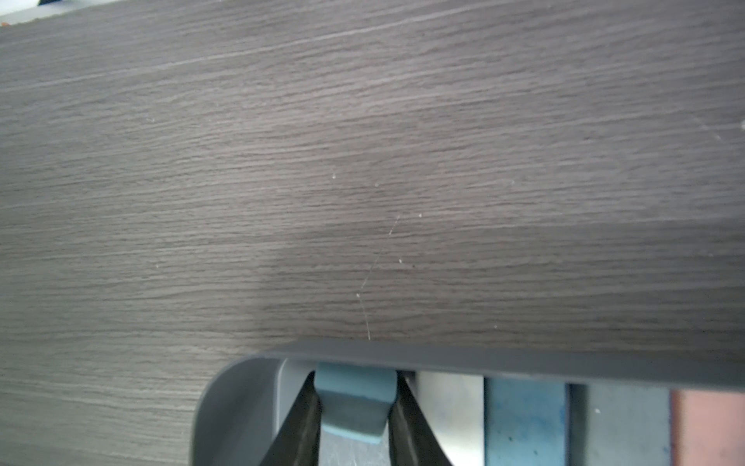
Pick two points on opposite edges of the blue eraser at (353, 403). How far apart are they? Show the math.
Real size ≈ 2.1 cm
Endpoints: (320, 400), (390, 407)
Size in the image = √((390 - 320)² + (407 - 400)²) = 70 px
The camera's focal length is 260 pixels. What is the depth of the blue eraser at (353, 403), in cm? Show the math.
Distance = focal length · real size / size in the image = 260 · 2.1 / 70 = 7.8 cm
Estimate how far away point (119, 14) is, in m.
0.156
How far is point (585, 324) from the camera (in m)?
0.101
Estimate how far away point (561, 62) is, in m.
0.110
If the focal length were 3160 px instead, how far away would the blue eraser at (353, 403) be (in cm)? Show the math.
Distance = focal length · real size / size in the image = 3160 · 2.1 / 70 = 94.8 cm
